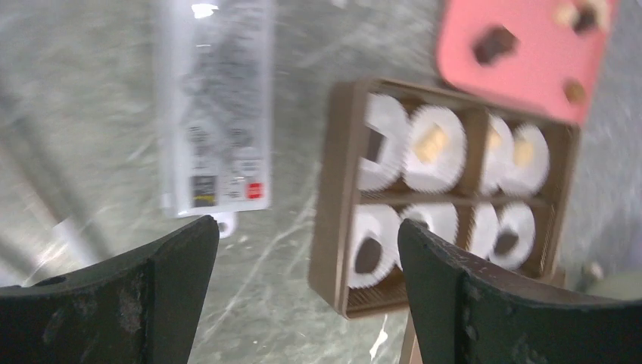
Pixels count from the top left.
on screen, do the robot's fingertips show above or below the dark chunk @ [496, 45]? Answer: below
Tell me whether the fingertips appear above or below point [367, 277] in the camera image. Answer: above
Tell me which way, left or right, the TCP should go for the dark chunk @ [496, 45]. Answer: right
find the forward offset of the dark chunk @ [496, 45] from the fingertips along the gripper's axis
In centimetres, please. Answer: 26.2
